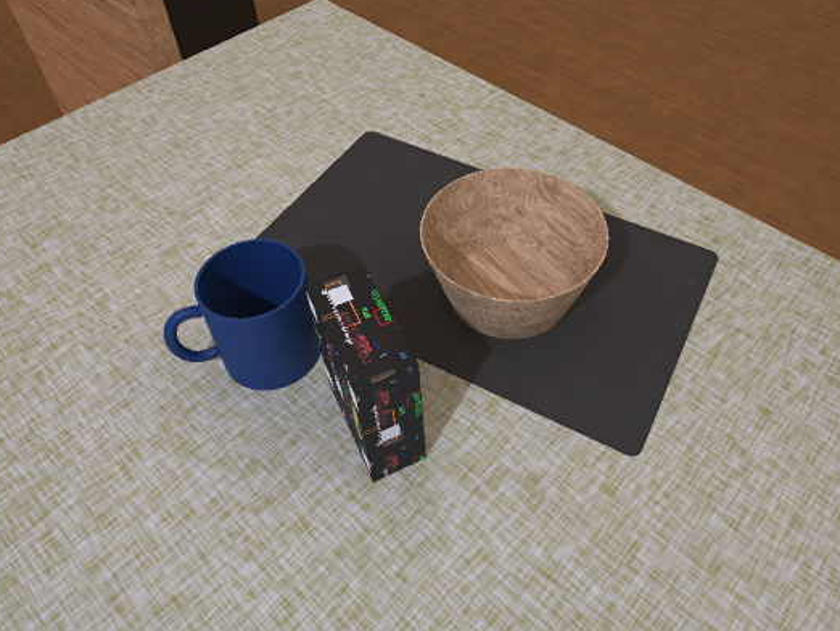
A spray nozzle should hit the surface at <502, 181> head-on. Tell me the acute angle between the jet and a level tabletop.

15°

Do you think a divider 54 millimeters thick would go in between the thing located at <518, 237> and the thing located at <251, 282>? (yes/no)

yes

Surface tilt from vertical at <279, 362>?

0°

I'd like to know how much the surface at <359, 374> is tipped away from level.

1°

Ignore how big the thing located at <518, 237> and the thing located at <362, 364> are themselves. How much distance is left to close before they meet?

63 millimeters

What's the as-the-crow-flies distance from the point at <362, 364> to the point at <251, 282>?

202 millimeters

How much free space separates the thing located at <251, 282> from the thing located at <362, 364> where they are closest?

22 millimeters

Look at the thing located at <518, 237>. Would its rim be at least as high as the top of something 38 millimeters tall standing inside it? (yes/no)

yes

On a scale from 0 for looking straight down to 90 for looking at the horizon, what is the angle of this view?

38°

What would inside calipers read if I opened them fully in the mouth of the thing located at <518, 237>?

160 millimeters

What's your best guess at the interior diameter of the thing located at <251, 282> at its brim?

80 millimeters

